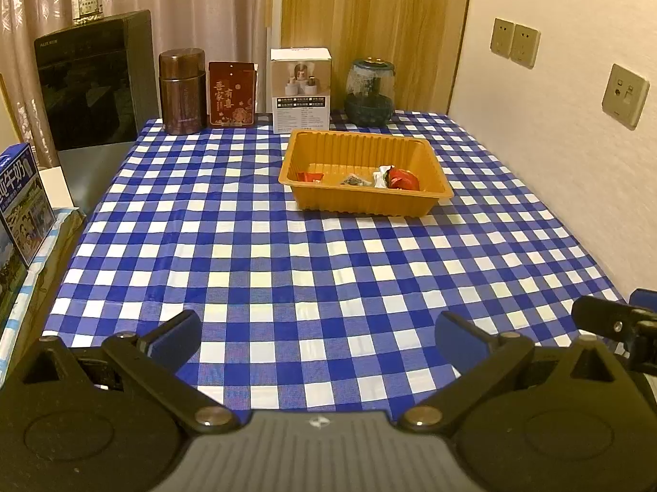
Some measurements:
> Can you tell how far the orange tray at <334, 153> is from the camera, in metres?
The camera is 0.691 m from the orange tray at <334, 153>.
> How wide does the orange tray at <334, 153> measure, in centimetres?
The orange tray at <334, 153>: about 26.8 cm.
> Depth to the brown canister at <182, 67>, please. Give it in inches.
Around 27.3 in.
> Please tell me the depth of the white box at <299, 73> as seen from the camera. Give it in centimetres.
72.8 cm from the camera.
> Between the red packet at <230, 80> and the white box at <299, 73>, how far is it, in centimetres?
15.7 cm or so.
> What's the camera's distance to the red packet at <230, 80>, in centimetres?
The red packet at <230, 80> sits about 74.3 cm away.
